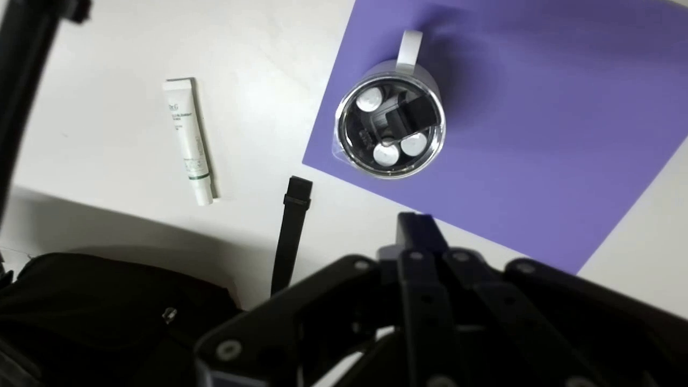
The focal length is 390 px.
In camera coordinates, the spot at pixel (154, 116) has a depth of 44.7 cm.
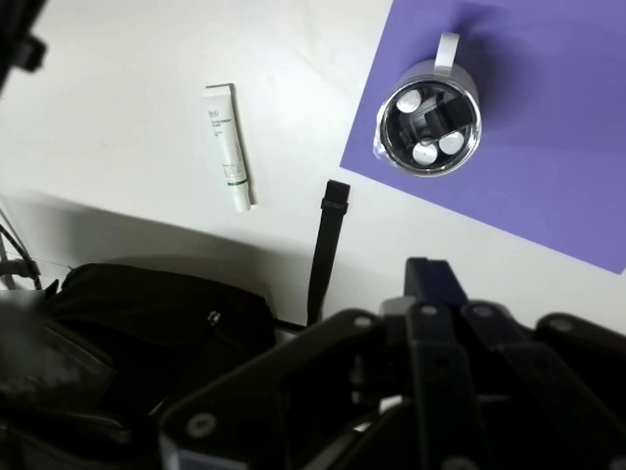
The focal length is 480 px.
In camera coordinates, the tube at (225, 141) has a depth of 54.1 cm.
